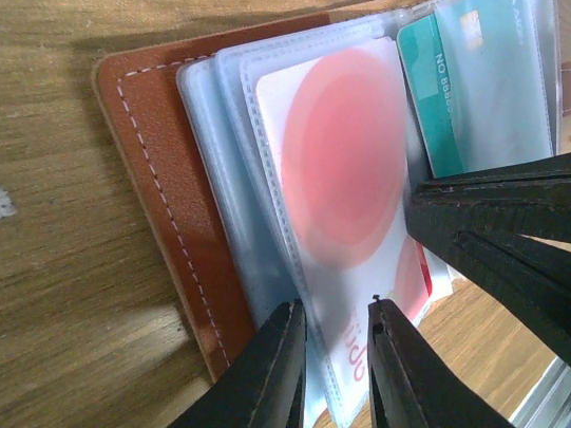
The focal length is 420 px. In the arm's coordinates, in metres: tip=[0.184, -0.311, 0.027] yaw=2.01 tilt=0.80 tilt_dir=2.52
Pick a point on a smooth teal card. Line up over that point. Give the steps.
Smooth teal card: pixel (418, 41)
Spot straight below the gripper: (324, 321)
Error right in the picture ≈ 0.036 m
Error up in the picture ≈ 0.070 m
Picture right, in the arm's axes = (cos(yaw), sin(yaw)) = (cos(2.01), sin(2.01)) = (-0.425, 0.905)
Picture up, in the arm's axes = (-sin(yaw), cos(yaw)) = (-0.905, -0.425)
Move = error right × picture right + error up × picture up = 0.036 × (-0.425, 0.905) + 0.070 × (-0.905, -0.425) = (-0.079, 0.003) m
Goal = tip + move = (0.184, -0.311) + (-0.079, 0.003) = (0.105, -0.308) m
Distance to move = √((-0.079)² + 0.003²) = 0.079 m
Already lined up (within 0.02 m)? 0.079 ≥ 0.02, so no
